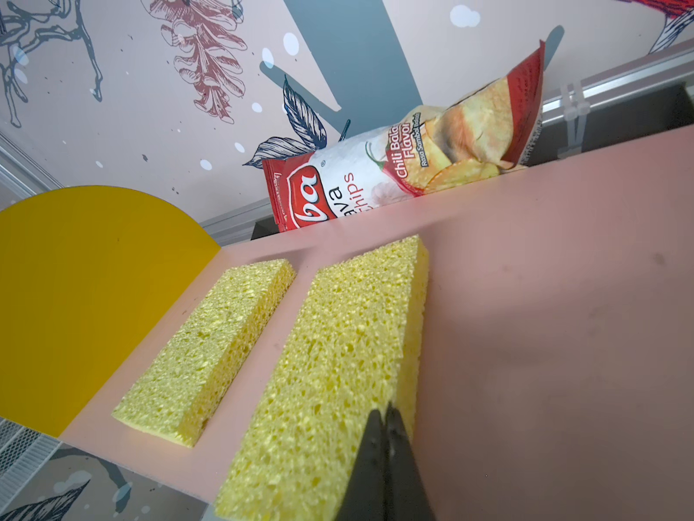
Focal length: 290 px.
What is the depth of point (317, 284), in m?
0.179
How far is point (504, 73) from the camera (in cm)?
25.9
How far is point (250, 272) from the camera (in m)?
0.236
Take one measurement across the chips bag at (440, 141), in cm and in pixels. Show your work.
Real size ≈ 25.9 cm
Edge pixels: (273, 213), (541, 99)
Size in the image = √((541 - 273)² + (213 - 99)²) = 291 px
